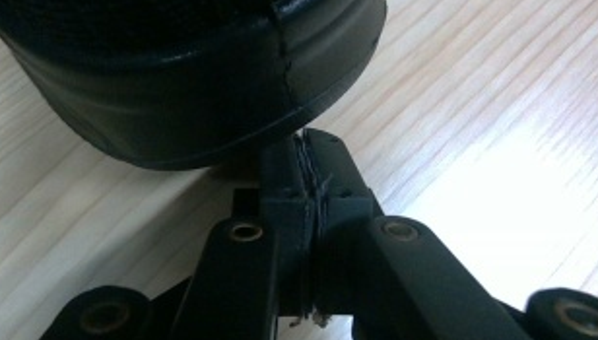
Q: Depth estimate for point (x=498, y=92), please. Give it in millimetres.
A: 126 millimetres, roughly.
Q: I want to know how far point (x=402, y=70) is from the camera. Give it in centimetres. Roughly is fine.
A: The camera is 12 centimetres from point (x=402, y=70).
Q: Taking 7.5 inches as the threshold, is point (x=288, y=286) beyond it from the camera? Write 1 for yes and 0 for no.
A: 0
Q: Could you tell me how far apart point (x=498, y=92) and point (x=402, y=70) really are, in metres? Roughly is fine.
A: Close to 0.03 metres.
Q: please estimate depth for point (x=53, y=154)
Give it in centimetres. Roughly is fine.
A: Close to 11 centimetres.
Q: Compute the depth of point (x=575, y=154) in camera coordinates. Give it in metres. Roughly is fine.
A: I'd say 0.13 metres.
